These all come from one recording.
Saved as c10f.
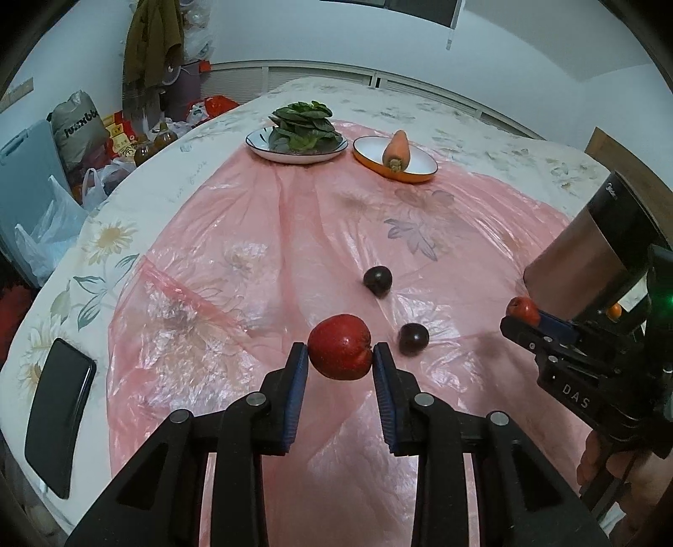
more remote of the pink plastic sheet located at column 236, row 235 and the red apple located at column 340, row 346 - the pink plastic sheet
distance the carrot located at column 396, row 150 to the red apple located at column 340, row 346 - 401 mm
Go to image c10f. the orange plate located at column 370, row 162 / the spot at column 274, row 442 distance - 436 mm
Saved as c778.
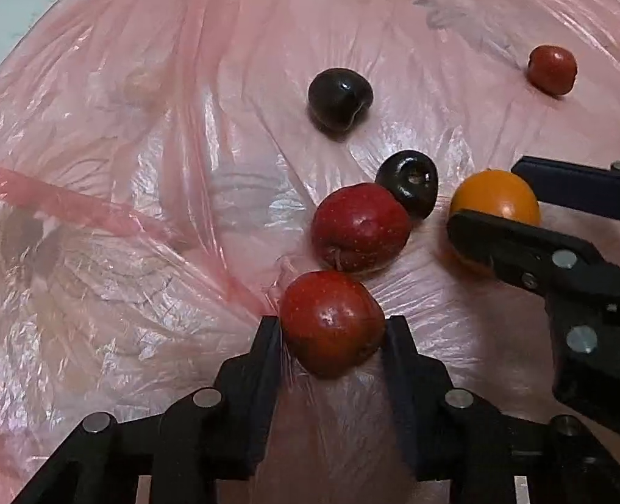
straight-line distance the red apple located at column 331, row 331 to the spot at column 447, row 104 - 127 mm
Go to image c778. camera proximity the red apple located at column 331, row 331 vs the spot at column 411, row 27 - the red apple located at column 331, row 331
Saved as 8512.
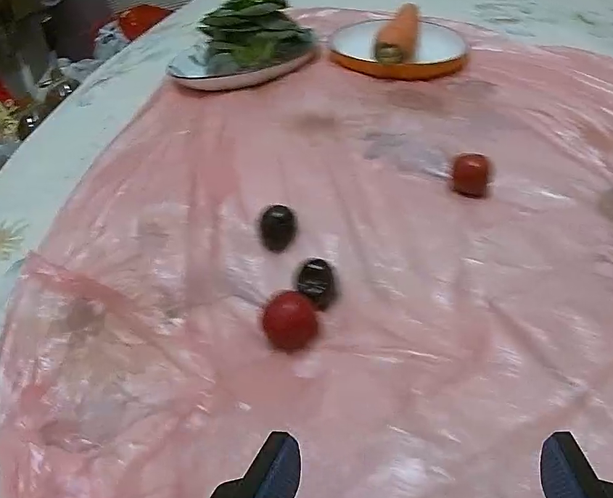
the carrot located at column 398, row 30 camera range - 468 mm
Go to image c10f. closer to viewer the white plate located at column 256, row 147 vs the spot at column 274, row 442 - the spot at column 274, row 442
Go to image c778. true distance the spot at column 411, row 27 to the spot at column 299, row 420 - 211 mm
